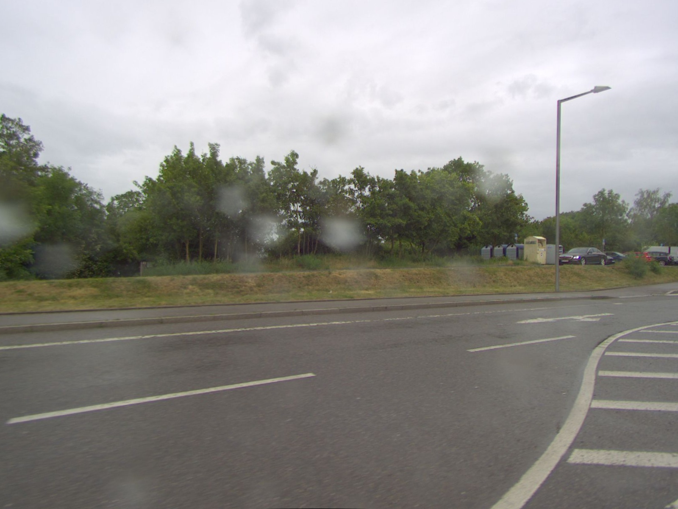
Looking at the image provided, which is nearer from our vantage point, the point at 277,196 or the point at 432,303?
the point at 432,303

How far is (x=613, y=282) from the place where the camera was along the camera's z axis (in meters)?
22.7

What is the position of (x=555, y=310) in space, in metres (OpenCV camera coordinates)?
(5.86, 1.47, 11.61)

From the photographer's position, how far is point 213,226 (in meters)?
19.8

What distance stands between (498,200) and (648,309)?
855 inches

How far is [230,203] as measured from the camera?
64.6 feet

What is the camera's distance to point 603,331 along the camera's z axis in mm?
8611

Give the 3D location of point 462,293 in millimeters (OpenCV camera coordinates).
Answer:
(4337, 1324, 14864)

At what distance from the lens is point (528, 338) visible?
7.61 m

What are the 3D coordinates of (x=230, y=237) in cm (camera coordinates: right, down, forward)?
(-602, -91, 2289)

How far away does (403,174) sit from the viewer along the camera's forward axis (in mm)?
26386

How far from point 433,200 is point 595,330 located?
20921 millimetres

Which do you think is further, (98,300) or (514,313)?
(514,313)

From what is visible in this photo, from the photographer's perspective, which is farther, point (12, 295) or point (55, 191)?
point (55, 191)

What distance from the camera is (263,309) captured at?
384 inches

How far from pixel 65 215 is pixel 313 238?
16349mm

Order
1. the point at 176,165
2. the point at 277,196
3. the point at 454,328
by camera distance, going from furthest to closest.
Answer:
the point at 277,196, the point at 176,165, the point at 454,328

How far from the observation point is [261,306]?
10250 millimetres

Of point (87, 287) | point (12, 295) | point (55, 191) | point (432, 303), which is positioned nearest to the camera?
point (12, 295)

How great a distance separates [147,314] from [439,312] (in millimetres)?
6943

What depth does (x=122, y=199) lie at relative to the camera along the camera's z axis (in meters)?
37.9

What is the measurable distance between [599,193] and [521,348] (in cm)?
4448

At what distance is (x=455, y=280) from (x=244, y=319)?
450 inches
